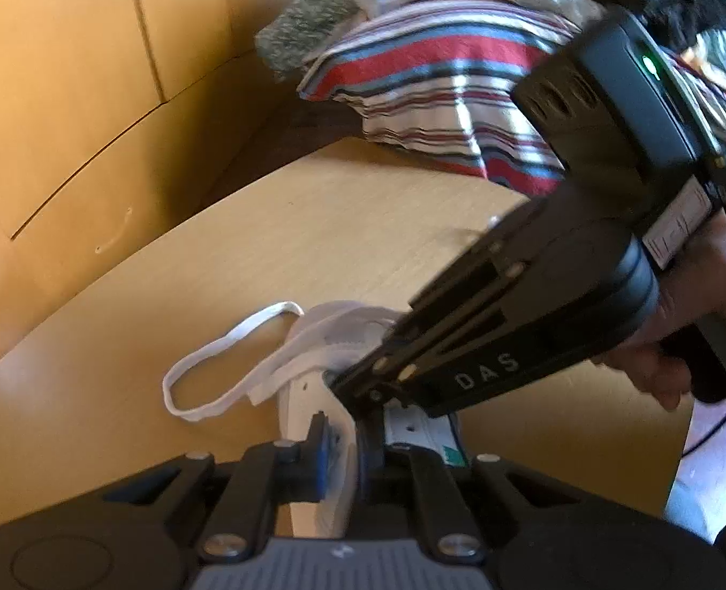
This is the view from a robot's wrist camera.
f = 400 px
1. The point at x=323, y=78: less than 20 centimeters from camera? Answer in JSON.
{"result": false}
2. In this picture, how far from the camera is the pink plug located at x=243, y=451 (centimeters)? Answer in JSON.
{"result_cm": null}
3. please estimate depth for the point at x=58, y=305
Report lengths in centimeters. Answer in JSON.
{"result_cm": 42.8}
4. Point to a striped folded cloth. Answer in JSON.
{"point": [439, 99]}
